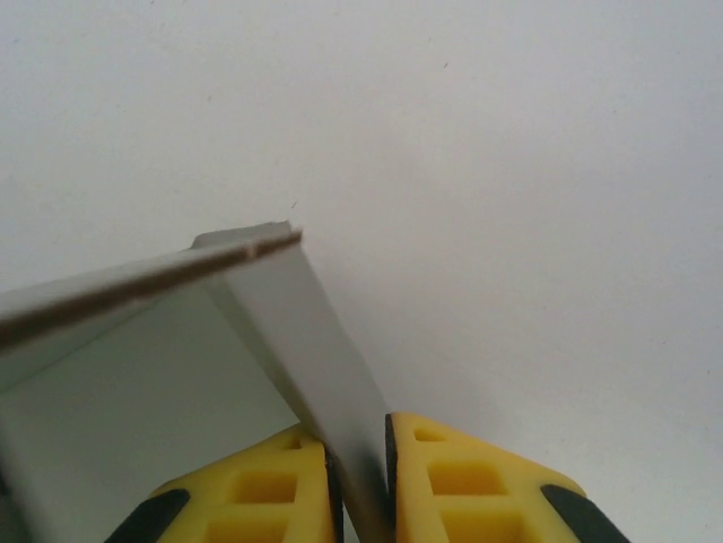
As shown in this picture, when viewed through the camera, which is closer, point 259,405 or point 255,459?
point 255,459

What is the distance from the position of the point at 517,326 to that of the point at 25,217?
0.598 feet

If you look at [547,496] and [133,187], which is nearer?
[547,496]

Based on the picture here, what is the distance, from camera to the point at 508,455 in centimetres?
7.3

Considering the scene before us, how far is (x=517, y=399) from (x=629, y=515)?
48mm

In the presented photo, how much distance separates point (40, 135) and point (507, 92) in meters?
0.173

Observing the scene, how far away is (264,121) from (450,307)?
9.2 cm

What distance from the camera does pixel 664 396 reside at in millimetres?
138

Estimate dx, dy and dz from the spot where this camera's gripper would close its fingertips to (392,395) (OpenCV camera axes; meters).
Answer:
(0.008, 0.005, 0.051)

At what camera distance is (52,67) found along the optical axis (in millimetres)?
168

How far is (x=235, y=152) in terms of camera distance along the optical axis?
0.157 m

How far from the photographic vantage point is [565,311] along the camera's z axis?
14.3cm

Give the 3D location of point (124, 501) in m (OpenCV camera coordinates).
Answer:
(-0.082, 0.079, 0.150)

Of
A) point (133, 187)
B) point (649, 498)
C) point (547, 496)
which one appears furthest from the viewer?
point (133, 187)

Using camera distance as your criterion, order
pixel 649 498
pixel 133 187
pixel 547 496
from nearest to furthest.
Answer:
pixel 547 496 < pixel 649 498 < pixel 133 187

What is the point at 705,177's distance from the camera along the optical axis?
142 mm

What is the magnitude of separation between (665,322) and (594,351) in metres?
0.024

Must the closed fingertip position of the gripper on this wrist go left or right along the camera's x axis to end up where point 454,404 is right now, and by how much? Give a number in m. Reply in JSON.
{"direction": "right", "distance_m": 0.029}

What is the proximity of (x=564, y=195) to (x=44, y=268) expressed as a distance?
186 millimetres

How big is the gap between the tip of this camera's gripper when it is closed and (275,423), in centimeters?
6.3

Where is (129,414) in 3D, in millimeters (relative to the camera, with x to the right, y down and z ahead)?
(-81, 49, 151)

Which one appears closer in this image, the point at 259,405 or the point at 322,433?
the point at 322,433

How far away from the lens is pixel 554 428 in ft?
0.459

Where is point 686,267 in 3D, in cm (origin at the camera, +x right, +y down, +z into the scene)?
(10.4, -0.1, 14.0)

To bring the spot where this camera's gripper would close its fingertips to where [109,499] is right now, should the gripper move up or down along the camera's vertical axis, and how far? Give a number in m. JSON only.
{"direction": "down", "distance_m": 0.043}

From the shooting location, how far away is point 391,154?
152 mm

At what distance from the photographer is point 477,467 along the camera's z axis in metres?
0.071
